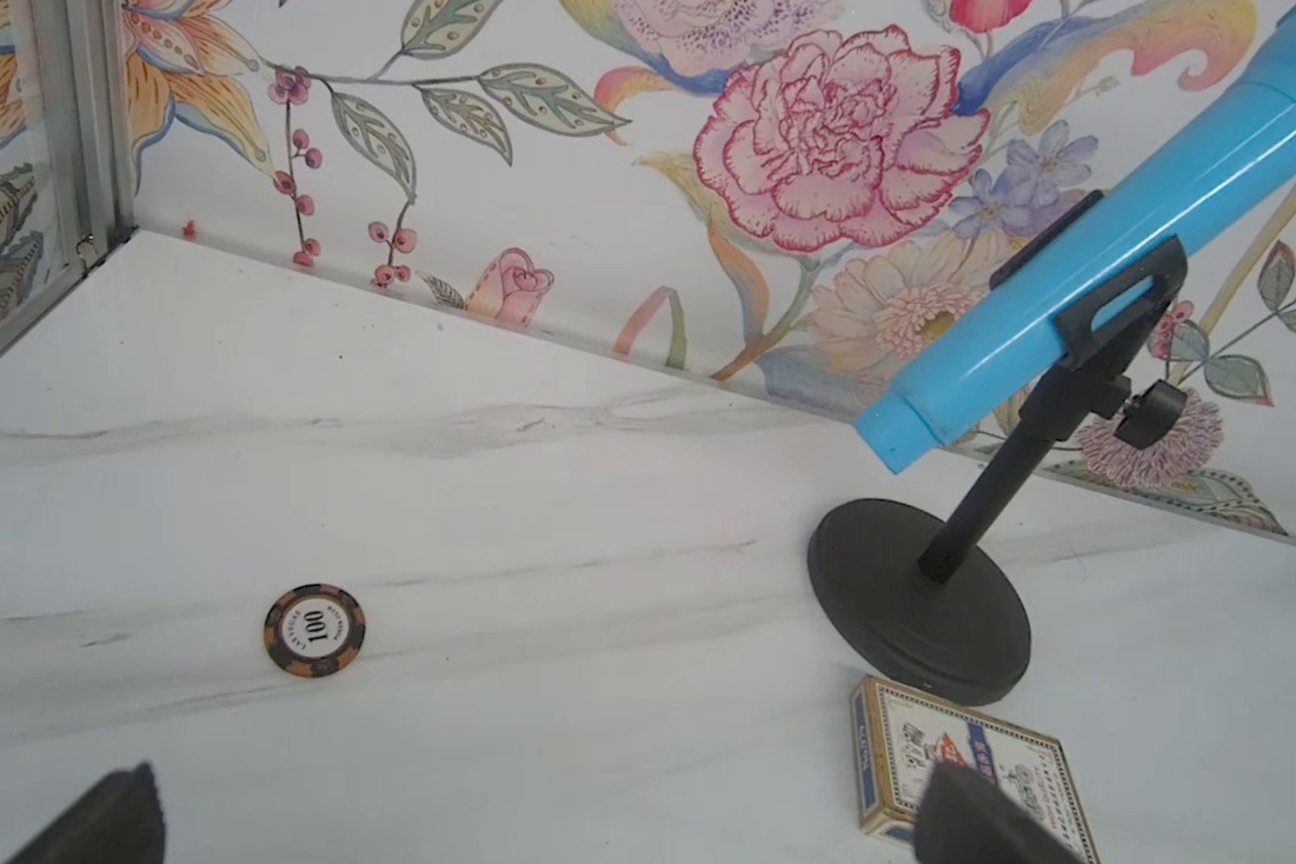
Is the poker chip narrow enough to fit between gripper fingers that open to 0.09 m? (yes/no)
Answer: Yes.
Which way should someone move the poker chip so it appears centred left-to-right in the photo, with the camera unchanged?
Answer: Right.
